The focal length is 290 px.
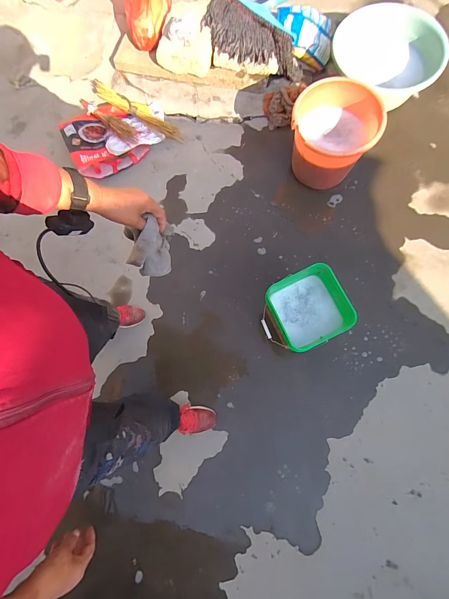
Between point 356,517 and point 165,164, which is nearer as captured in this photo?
point 356,517

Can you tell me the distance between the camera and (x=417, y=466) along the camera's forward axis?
1.101 meters

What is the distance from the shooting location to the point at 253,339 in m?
1.212

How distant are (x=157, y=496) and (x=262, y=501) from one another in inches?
15.76

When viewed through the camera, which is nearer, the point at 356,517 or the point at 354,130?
the point at 356,517

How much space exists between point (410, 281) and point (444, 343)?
0.281 m

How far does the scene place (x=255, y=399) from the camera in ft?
3.839

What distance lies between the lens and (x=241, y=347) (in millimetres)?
1214

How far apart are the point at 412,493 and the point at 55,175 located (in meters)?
1.457

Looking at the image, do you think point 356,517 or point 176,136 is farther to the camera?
point 176,136

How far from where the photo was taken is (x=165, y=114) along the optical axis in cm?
147.3

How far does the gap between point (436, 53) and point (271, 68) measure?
2.516 ft

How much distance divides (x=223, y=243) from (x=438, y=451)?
3.877ft

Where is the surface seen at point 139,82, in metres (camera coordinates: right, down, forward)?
(-0.439, -1.116, 1.506)

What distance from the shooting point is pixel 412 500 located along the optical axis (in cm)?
108.1

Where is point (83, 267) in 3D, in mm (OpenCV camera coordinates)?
(-648, -145, 1341)

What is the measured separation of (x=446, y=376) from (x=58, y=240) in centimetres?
176.1

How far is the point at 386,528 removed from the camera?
41.95 inches

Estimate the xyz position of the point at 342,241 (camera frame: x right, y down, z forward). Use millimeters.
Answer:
(519, -257, 1286)

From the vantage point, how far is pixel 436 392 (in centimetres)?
114.9

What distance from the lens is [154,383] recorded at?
1.214 metres
